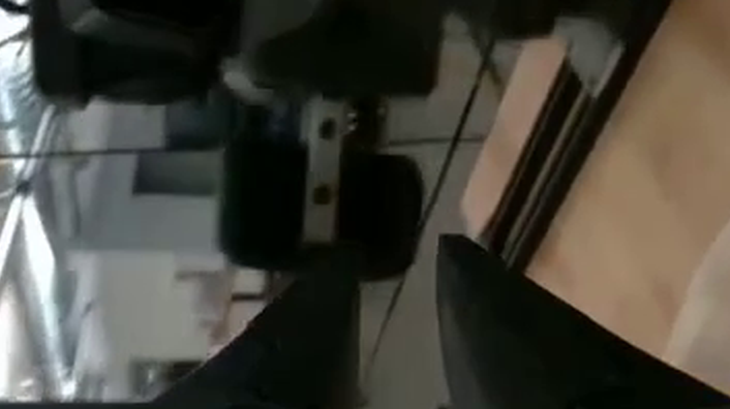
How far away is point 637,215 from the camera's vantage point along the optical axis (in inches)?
21.67

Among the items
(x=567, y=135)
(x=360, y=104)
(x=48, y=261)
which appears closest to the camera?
(x=360, y=104)

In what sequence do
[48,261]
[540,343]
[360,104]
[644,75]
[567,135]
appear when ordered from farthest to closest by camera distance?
[48,261] → [567,135] → [644,75] → [360,104] → [540,343]

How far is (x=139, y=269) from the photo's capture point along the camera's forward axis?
16.172ft

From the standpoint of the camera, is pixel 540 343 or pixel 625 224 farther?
pixel 625 224

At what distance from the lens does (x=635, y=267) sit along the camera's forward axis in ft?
1.813

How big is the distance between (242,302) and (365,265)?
4775 millimetres

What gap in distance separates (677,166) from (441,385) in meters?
2.828

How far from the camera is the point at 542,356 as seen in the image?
0.068 metres

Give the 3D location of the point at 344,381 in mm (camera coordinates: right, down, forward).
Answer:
(-2, 17, 67)

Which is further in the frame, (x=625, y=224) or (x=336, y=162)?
(x=625, y=224)

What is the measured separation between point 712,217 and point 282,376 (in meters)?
0.477

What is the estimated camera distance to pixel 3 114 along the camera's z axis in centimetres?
423.1

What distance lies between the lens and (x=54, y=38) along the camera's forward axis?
0.247m

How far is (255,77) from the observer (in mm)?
184

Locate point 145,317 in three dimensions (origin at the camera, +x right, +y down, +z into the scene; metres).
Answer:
(-1.589, 0.810, 4.871)

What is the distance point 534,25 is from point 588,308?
0.876ft

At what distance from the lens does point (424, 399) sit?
3.396 m

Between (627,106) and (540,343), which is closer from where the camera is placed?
(540,343)

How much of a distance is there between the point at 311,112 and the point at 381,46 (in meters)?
0.029

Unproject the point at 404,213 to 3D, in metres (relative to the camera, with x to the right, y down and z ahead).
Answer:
(0.012, 0.003, 0.213)

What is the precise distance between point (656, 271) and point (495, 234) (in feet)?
0.852

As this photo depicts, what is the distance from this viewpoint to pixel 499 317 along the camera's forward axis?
0.255ft
